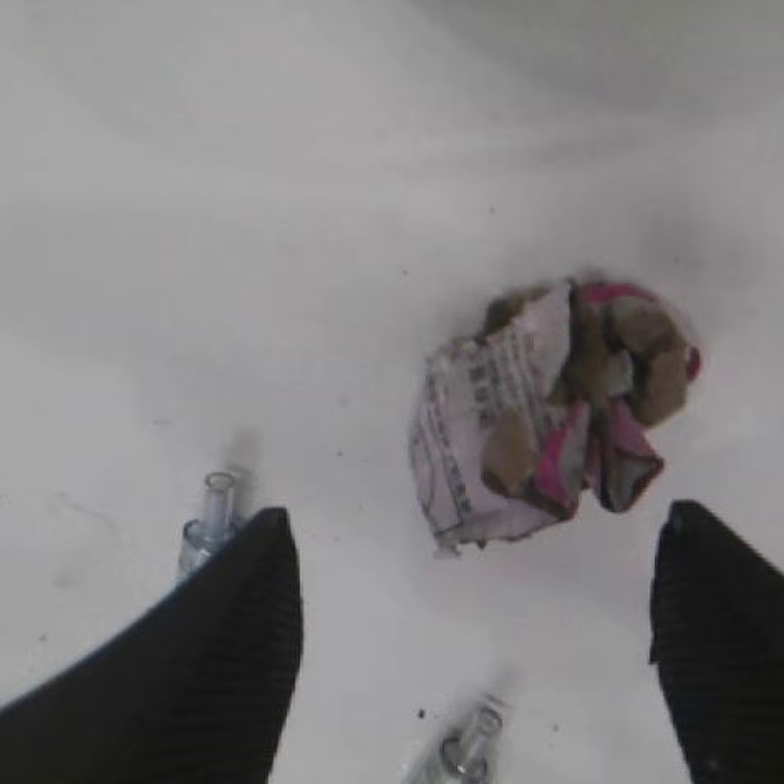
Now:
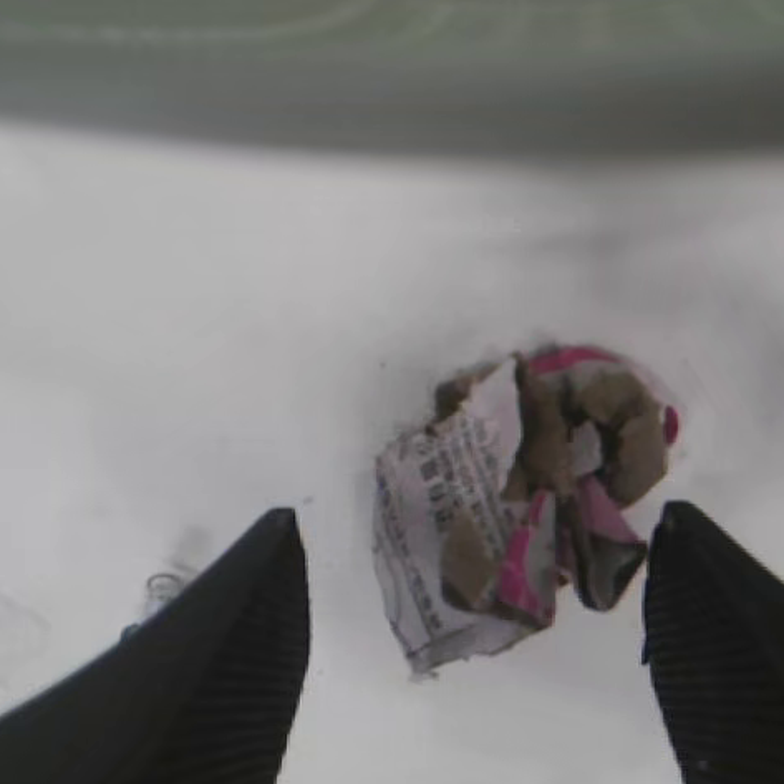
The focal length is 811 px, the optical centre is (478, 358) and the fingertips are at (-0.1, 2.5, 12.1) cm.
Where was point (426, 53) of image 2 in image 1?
out of view
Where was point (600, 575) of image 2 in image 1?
[620, 481]
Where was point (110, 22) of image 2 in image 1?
out of view
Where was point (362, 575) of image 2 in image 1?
[397, 466]
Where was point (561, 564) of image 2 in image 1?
[587, 468]
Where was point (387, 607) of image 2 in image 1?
[420, 491]
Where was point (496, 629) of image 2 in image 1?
[523, 515]
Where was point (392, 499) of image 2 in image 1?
[438, 397]
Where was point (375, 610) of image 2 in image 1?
[408, 493]
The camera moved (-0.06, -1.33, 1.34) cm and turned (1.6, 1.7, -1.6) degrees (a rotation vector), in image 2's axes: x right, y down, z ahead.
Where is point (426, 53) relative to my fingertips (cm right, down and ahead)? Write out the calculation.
In image 1: out of view, so can't triangulate
Depth ≈ 11.7 cm
Right of the camera = (x - centre x) × depth / focal length = (426 - 478) × 11.7 / 811 = -0.8 cm
Down from the camera = (y - centre y) × depth / focal length = (53 - 358) × 11.7 / 811 = -4.4 cm
Offset = (right, down, depth) - fingertips = (-0.8, -4.4, 11.7) - (-0.1, 2.5, 12.1) = (-0.7, -6.9, -0.4) cm
Is that point where the fingertips would close? no
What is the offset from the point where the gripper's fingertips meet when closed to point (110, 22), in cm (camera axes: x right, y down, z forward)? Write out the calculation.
In image 1: out of view, so can't triangulate
Depth ≈ 12.1 cm
Right of the camera = (x - centre x) × depth / focal length = (110 - 478) × 12.1 / 811 = -5.5 cm
Down from the camera = (y - centre y) × depth / focal length = (22 - 358) × 12.1 / 811 = -5.0 cm
Offset = (right, down, depth) - fingertips = (-5.5, -5.0, 12.1) - (-0.1, 2.5, 12.1) = (-5.4, -7.5, 0.0) cm
Is that point where the fingertips would close? no
